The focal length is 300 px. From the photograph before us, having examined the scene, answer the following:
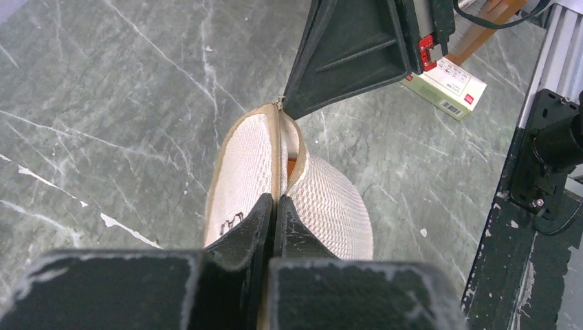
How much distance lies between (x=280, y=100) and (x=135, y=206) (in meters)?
0.25

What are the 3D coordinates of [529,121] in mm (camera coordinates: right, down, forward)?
(358, -68, 439)

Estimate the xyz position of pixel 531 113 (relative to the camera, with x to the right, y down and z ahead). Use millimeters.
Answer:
(366, -82, 445)

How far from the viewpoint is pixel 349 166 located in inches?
15.54

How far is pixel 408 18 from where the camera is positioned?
5.90 inches

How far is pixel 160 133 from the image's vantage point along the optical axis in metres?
0.38

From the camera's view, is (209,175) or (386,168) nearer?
(209,175)

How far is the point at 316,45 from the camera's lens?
0.17m

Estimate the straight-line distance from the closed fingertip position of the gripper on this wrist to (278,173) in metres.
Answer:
0.02

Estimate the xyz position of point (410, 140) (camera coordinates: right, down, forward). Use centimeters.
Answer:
(16.7, -3.7, 41.5)

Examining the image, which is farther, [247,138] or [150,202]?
[150,202]

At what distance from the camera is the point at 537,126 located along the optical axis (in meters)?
0.43

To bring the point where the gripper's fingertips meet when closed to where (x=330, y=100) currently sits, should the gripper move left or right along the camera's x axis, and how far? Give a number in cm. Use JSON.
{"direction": "right", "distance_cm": 3.2}

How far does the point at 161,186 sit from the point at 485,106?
0.47 metres

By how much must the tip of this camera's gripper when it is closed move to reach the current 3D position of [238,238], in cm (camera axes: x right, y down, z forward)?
(-1.0, 0.4, -5.9)

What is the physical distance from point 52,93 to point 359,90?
0.41 meters

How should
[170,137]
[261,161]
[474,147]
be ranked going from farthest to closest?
[474,147], [170,137], [261,161]

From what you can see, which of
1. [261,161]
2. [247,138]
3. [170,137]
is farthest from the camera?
[170,137]

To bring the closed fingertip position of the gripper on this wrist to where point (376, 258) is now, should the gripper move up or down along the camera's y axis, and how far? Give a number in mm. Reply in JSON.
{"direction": "down", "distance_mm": 95}

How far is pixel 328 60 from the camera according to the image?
0.18 meters

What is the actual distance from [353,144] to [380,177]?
0.06 metres

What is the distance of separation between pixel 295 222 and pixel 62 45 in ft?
1.54

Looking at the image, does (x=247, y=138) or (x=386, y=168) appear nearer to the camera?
(x=247, y=138)

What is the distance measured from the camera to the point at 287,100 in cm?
19.1

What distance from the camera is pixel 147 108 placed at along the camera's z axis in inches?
15.29

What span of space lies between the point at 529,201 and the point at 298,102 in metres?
0.39

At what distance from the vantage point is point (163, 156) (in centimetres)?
37.3
